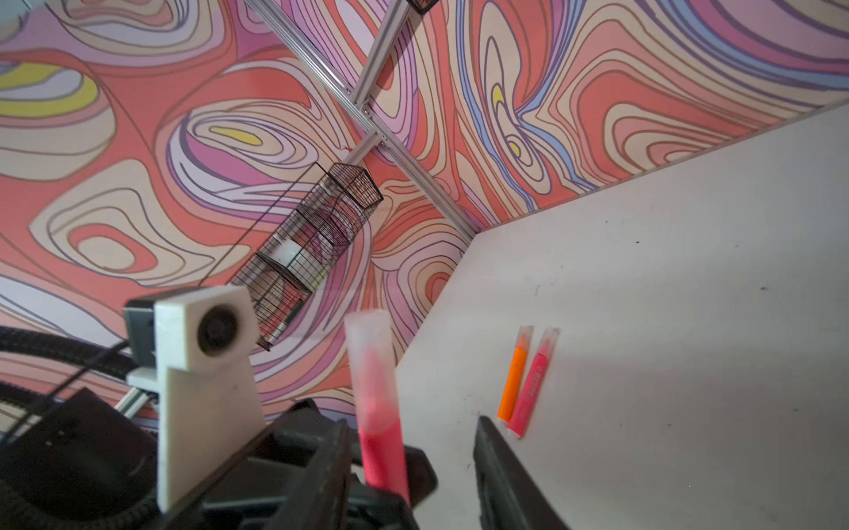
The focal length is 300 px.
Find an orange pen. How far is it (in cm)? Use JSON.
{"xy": [523, 343], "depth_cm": 41.6}
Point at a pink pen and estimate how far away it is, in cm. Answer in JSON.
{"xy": [517, 425], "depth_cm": 34.3}
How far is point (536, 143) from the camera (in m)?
0.581
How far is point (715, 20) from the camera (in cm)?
34.3
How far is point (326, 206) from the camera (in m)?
0.696
